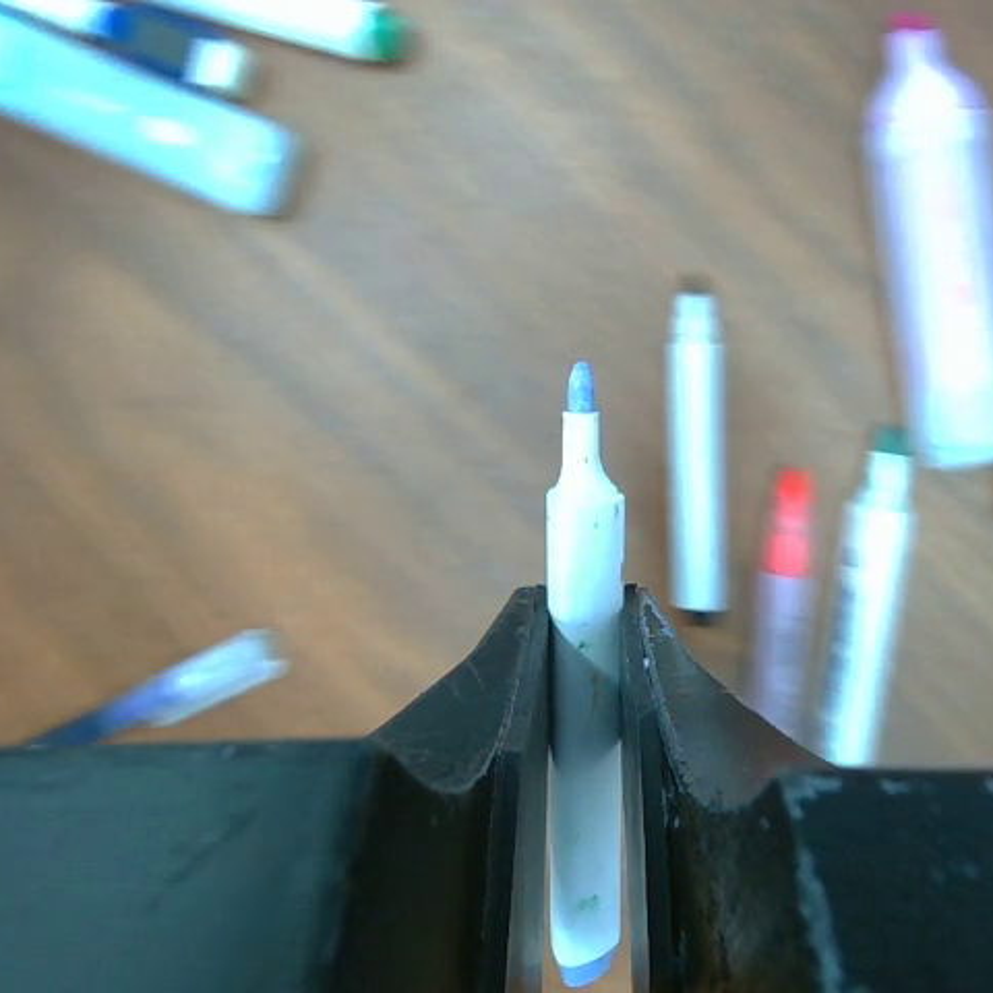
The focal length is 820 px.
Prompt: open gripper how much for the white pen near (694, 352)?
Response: 1.5 cm

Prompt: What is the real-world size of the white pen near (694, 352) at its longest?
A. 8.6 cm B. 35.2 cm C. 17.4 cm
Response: A. 8.6 cm

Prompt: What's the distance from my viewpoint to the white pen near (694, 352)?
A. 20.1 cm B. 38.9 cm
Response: A. 20.1 cm

